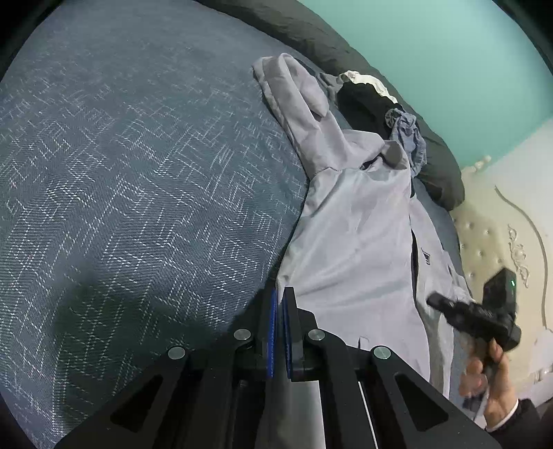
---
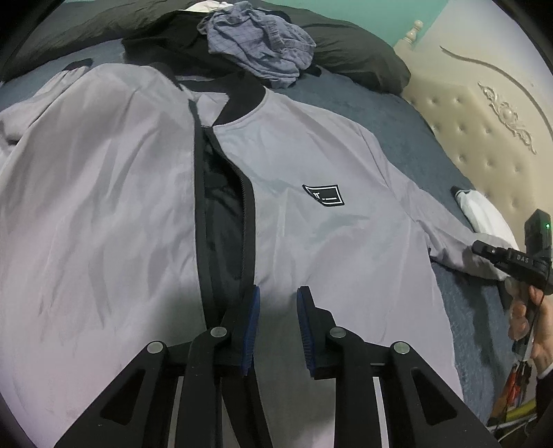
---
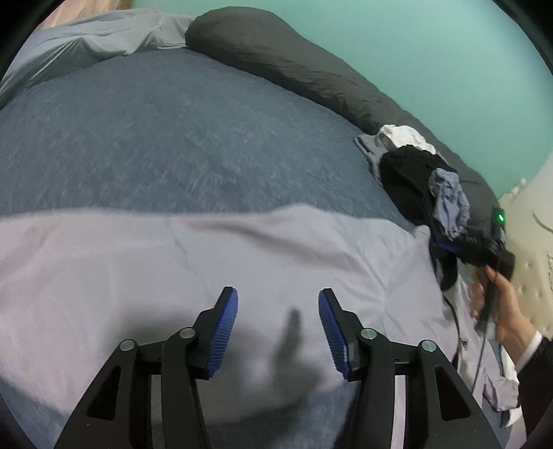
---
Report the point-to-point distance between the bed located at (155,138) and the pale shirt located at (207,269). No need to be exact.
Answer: approximately 8 inches
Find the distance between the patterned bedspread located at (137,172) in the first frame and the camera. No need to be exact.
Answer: approximately 4 inches
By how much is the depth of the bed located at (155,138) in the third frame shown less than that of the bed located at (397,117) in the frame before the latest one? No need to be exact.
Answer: 16 inches
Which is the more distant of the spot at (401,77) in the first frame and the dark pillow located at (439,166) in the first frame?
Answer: the dark pillow located at (439,166) in the first frame
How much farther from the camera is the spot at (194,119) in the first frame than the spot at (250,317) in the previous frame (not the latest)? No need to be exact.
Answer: 2 inches
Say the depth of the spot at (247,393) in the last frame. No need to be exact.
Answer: approximately 5 inches
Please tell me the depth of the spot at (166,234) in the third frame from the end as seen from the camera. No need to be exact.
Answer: approximately 4 inches
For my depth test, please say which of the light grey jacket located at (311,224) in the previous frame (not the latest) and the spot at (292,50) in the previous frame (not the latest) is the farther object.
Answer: the spot at (292,50) in the previous frame (not the latest)
